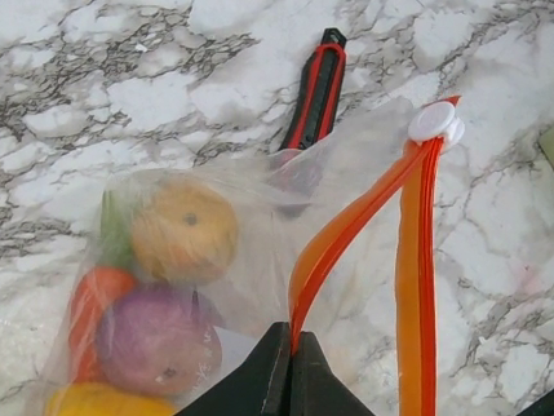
[request] Can you estimate how wide the orange-yellow fruit at (186, 231) actually is?
1. 0.12 metres
2. 0.02 metres
3. 0.04 metres
4. 0.07 metres
[reply] 4. 0.07 metres
[request] How far is the slippery-looking fruit at (167, 332) from me, looking through this camera?
1. 0.33 metres
2. 1.34 metres
3. 0.17 metres
4. 0.67 metres
[reply] 1. 0.33 metres
